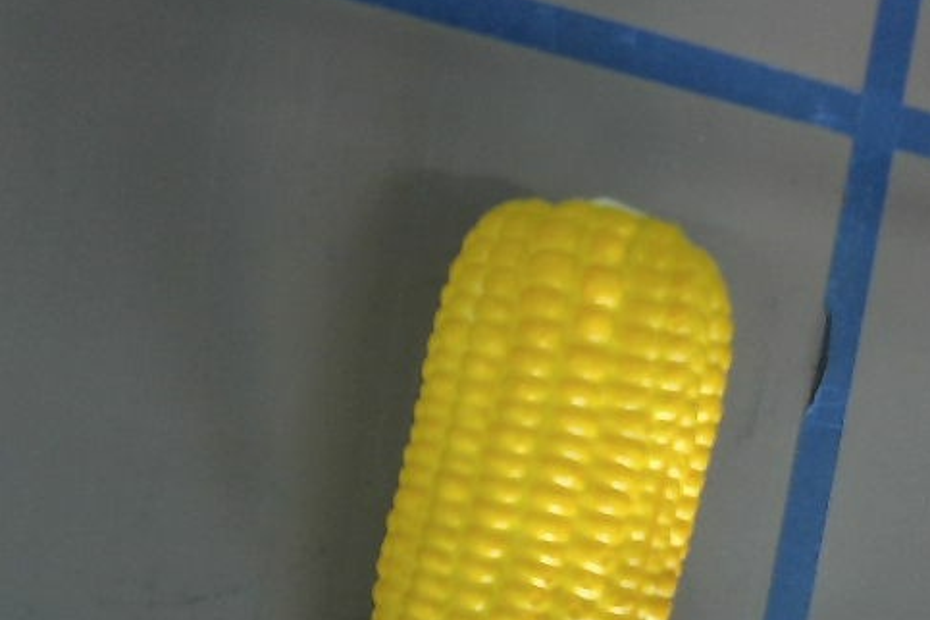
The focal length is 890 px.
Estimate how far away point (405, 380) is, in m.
0.17
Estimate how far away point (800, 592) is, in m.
0.19
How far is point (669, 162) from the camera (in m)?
0.18
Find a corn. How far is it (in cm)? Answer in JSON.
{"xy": [568, 413], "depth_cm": 13.4}
